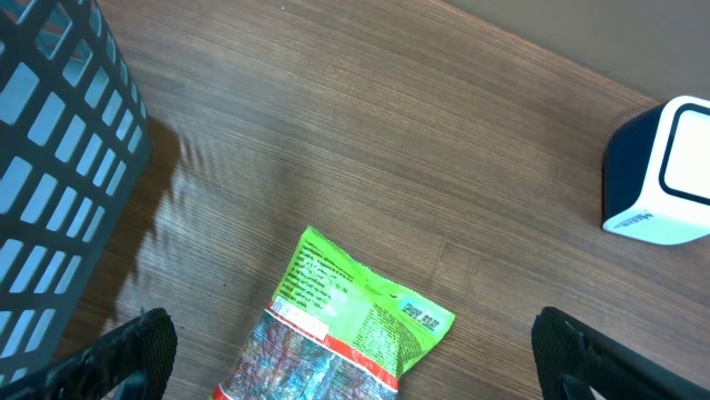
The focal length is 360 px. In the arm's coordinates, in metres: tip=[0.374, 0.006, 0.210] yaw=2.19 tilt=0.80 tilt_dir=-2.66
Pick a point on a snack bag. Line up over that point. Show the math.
Snack bag: at (348, 328)
Spot straight below the gripper: (317, 326)
Error right in the picture ≈ 0.023 m
Error up in the picture ≈ 0.000 m
Picture right, in the arm's axes = (cos(yaw), sin(yaw)) = (cos(2.19), sin(2.19)) = (-0.580, 0.814)
Picture up, in the arm's axes = (-sin(yaw), cos(yaw)) = (-0.814, -0.580)
Move = error right × picture right + error up × picture up = 0.023 × (-0.580, 0.814) + 0.000 × (-0.814, -0.580) = (-0.013, 0.019) m
New position = tip + move = (0.374, 0.006) + (-0.013, 0.019) = (0.361, 0.025) m
Distance to move = √((-0.013)² + 0.019²) = 0.023 m
Lined up to begin with (within 0.02 m)? 0.023 ≥ 0.02, so no
